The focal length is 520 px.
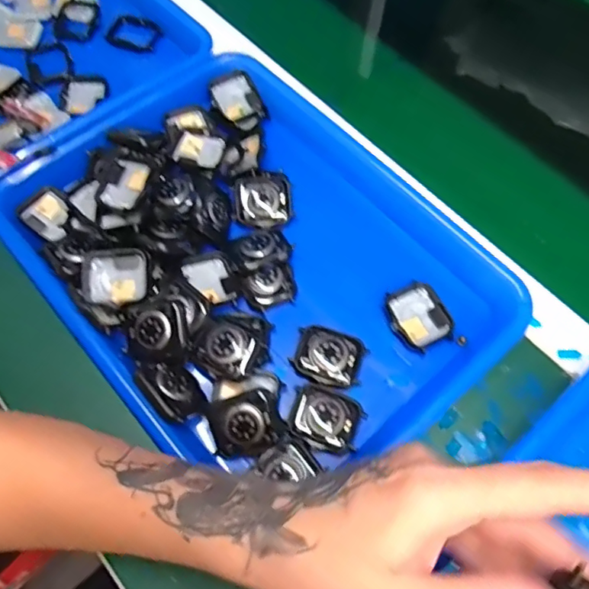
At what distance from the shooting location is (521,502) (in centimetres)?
19.1

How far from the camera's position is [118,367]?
1.107 feet

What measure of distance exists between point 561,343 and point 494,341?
0.194 feet

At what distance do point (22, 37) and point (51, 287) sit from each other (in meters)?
0.280

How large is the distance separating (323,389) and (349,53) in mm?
709

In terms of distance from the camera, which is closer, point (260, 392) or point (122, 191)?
point (260, 392)

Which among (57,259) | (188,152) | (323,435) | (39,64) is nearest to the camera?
(323,435)

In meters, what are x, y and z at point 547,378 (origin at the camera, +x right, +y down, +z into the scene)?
(0.174, 0.058, 0.364)

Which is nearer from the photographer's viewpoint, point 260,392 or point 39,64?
point 260,392

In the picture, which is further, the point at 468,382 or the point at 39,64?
the point at 39,64

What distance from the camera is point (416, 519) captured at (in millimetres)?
192

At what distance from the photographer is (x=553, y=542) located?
21.3cm

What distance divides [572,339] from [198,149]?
0.311m

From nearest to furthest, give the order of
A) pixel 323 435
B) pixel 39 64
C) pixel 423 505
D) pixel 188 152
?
pixel 423 505 → pixel 323 435 → pixel 188 152 → pixel 39 64

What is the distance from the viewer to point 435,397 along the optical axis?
1.083ft

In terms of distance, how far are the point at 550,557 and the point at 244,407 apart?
174 millimetres

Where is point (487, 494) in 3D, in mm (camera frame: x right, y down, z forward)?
(70, 73, 192)

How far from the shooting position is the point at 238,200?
1.296 ft

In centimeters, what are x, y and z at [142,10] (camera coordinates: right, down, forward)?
(-14.1, -26.4, 48.3)

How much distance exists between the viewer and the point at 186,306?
34.2 centimetres

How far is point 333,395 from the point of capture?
1.110 feet

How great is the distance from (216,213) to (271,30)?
52.6cm

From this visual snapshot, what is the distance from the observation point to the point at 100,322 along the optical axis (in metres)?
0.332
